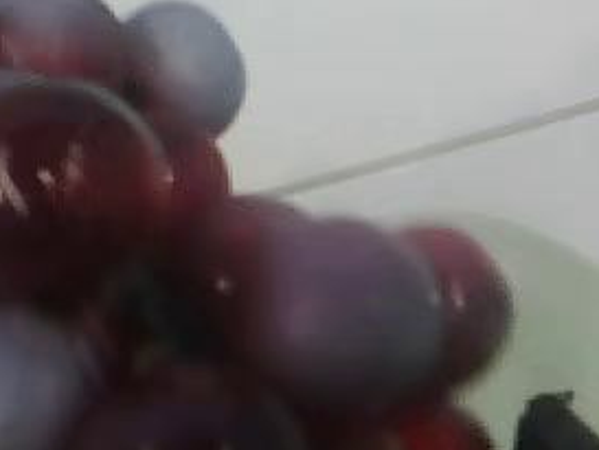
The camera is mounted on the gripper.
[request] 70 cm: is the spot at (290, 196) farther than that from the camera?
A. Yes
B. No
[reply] B. No
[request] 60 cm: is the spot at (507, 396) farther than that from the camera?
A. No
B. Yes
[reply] A. No
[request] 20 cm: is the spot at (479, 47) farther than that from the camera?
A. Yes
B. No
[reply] A. Yes
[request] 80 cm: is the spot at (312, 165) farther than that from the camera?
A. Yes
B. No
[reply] B. No
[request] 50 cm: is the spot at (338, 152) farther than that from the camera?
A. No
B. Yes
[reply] A. No
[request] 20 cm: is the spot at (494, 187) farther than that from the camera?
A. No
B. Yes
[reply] B. Yes
